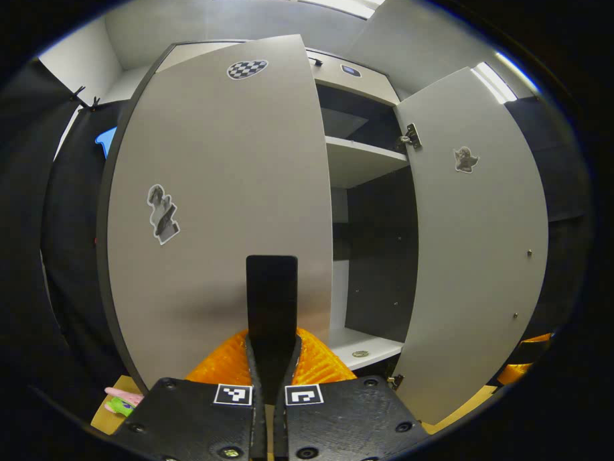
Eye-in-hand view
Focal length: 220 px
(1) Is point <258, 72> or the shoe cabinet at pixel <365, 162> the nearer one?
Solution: That's point <258, 72>.
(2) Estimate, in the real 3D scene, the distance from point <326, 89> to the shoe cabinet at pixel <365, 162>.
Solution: Roughly 16.9 cm in a straight line.
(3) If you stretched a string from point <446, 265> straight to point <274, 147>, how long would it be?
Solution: Just about 31.5 cm.
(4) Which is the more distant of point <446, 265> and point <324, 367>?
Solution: point <446, 265>
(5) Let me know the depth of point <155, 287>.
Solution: Looks like 17.3 cm.
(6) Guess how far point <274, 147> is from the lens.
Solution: Its depth is about 22.2 cm.
